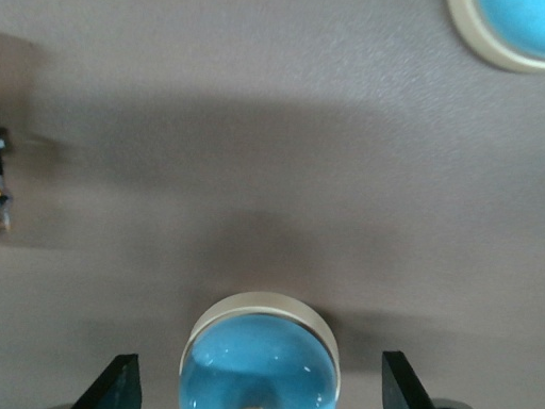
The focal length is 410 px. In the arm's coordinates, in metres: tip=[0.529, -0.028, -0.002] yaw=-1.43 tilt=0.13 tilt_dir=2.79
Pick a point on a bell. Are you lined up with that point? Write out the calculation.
Bell: pixel (258, 386)
Going straight down, the gripper lands at: (260, 360)
Offset right in the picture ≈ 0.002 m
Offset up in the picture ≈ 0.007 m (measured parallel to the ground, though from here the point appears below the landing spot)
Picture right, in the arm's axes = (cos(yaw), sin(yaw)) = (cos(-1.43), sin(-1.43)) = (0.140, -0.990)
Picture up, in the arm's axes = (-sin(yaw), cos(yaw)) = (0.990, 0.140)
Move = offset right × picture right + offset up × picture up = 0.002 × (0.140, -0.990) + 0.007 × (0.990, 0.140) = (0.007, -0.001) m
Goal = tip + move = (0.529, -0.028) + (0.007, -0.001) = (0.536, -0.029) m
Distance to move = √(0.007² + (-0.001)²) = 0.007 m
Lined up (within 0.02 m)? 0.007 < 0.02, so yes
